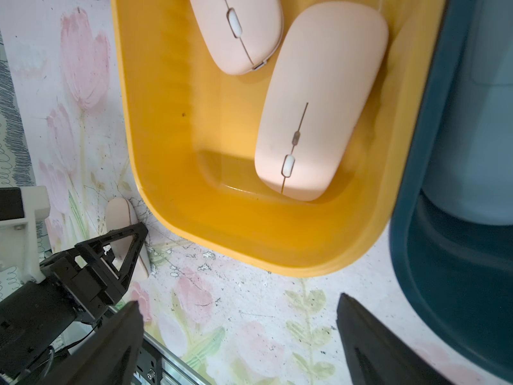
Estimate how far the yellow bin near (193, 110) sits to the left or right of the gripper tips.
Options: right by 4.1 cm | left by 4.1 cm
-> left by 4.1 cm
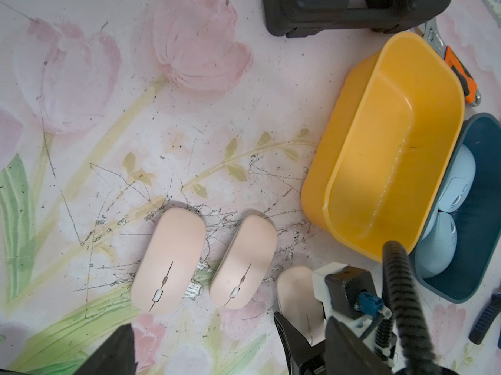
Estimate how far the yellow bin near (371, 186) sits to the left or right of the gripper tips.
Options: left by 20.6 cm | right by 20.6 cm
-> right by 20.6 cm
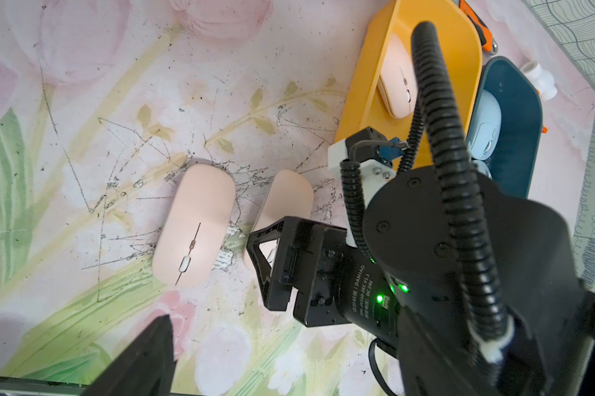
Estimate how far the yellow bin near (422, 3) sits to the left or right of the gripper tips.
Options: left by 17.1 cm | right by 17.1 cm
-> right by 17.1 cm
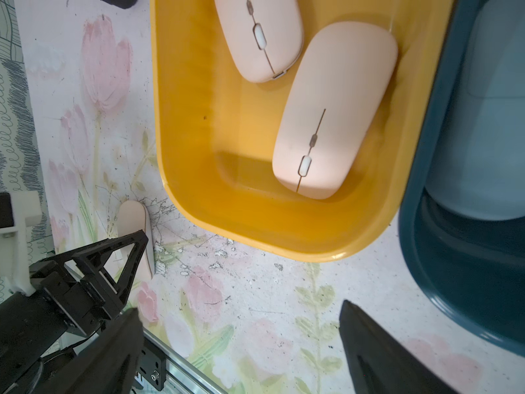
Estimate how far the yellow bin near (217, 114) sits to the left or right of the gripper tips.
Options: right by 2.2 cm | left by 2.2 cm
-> left by 2.2 cm
